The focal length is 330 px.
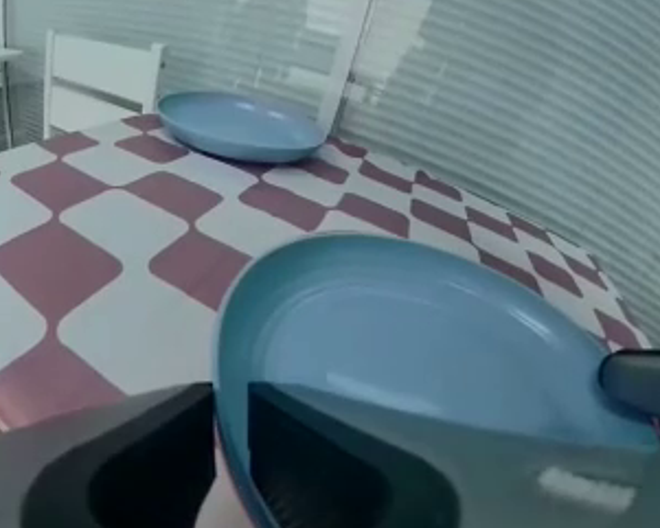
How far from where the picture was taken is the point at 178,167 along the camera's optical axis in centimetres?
30.6

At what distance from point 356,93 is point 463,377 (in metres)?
0.51

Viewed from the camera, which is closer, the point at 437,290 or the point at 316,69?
the point at 437,290

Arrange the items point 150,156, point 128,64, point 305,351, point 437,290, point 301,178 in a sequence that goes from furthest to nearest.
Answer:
point 128,64 > point 301,178 > point 150,156 > point 437,290 > point 305,351

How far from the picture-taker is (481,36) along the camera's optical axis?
1.514 ft

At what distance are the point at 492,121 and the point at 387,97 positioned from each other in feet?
0.60

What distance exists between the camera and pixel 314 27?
19.40 inches

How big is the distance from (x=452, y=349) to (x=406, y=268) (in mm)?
55

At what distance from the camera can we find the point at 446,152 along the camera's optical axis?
57.5cm

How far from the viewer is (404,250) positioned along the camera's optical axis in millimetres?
215

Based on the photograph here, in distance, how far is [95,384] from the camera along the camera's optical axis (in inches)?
4.88

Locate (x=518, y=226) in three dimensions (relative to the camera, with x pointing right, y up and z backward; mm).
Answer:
(297, 51, -517)

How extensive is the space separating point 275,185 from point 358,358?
0.23 meters

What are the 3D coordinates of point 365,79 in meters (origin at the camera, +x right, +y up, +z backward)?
(0.074, 0.311, -0.532)

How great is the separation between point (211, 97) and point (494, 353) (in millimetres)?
503

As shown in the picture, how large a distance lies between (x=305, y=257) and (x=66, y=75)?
2.396 feet

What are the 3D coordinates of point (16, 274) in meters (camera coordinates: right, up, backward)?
(-0.179, -0.013, -0.138)

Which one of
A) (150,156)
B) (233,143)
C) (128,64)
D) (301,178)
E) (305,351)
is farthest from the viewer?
(128,64)

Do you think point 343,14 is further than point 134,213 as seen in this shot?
Yes

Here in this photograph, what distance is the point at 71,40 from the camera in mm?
445

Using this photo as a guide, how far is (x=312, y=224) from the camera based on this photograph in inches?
12.17

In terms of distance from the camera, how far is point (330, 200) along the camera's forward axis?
360mm

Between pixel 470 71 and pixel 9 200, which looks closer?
pixel 9 200
